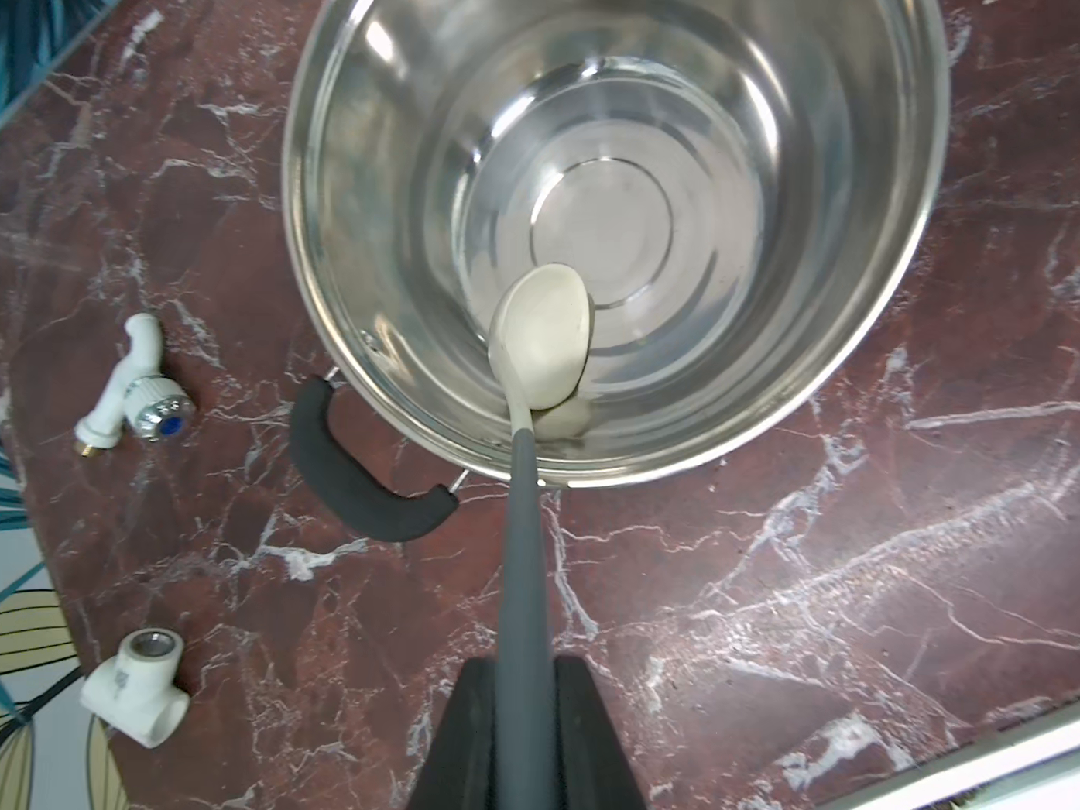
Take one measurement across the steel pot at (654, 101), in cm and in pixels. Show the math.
Real span ≈ 25.3 cm
Edge pixels: (285, 203), (930, 203)
Span in pixels = 930 − 285 = 645 px
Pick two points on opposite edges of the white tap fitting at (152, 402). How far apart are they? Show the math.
Real span ≈ 6.8 cm
Edge pixels: (108, 380), (188, 420)
Span in pixels = √((188 − 108)² + (420 − 380)²) = 89 px
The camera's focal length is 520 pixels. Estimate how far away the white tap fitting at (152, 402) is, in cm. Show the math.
Distance from the camera = focal length × real span ÷ span in pixels = 520 × 6.8 ÷ 89 = 39.7 cm
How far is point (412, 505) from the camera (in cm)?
21.1
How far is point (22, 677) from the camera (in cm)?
43.1
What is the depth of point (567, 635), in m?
0.316
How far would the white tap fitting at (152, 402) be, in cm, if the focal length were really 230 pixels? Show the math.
Distance from the camera = focal length × real span ÷ span in pixels = 230 × 6.8 ÷ 89 = 17.6 cm
